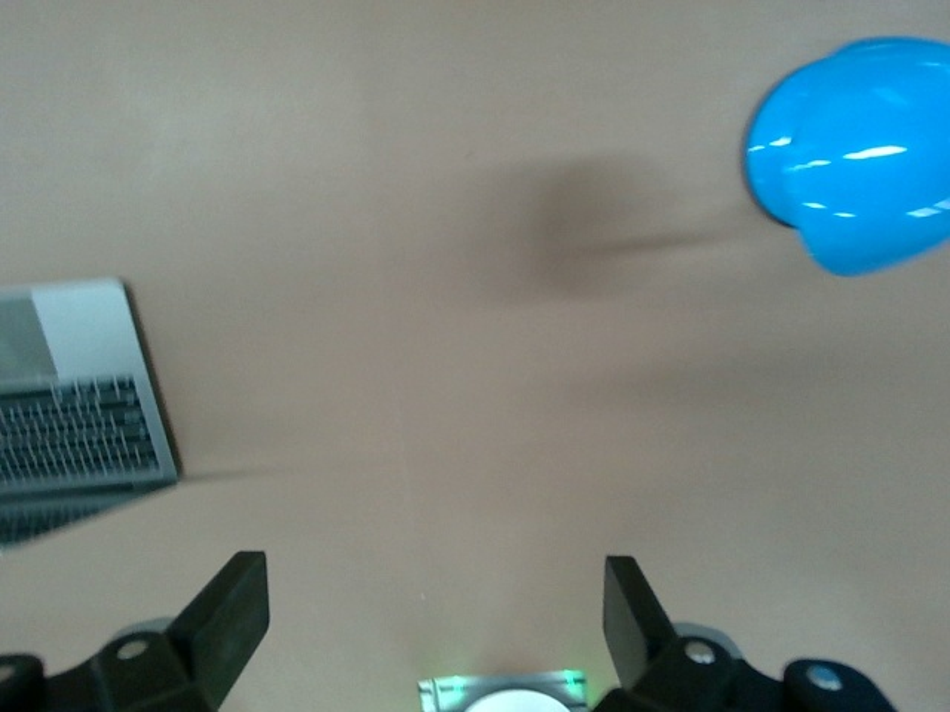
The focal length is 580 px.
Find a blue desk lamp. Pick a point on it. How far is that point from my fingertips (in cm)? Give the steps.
Where the fingertips would meet: pixel (440, 567), depth ~ 16.4 cm
Blue desk lamp: pixel (849, 137), depth ~ 27.0 cm
Ahead = object depth - fingertip depth = 27.0 - 16.4 = 10.6 cm
Right of the fingertips ~ 18.7 cm
Down from the fingertips ~ -16.5 cm
Total distance = sqrt(ahead**2 + right**2 + down**2) = sqrt(10.6**2 + 18.7**2 + (-16.5)**2) = 27.1 cm
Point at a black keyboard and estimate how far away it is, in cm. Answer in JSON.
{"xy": [80, 430], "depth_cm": 56.1}
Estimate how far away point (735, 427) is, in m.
0.58
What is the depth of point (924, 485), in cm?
59.9
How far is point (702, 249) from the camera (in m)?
0.52
